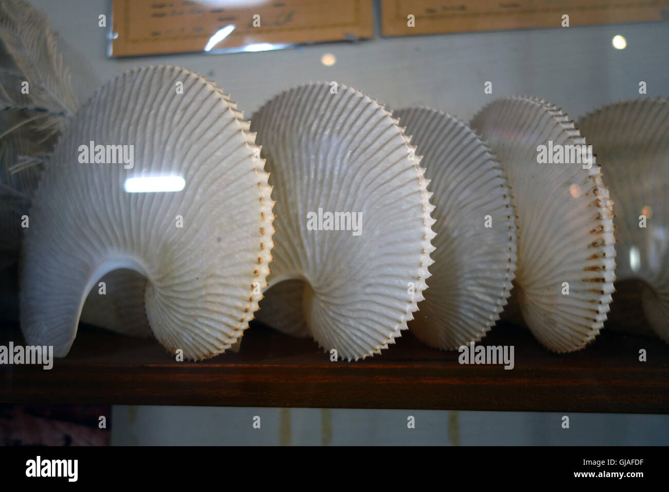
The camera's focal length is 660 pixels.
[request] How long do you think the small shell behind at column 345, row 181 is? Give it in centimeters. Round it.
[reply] I'd guess 15 cm.
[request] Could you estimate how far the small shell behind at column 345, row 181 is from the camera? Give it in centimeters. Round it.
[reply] About 36 cm from the camera.
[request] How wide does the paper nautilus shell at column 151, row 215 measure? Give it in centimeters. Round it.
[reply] Close to 13 cm.
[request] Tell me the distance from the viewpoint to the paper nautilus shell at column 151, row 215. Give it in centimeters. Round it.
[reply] Somewhere near 34 cm.
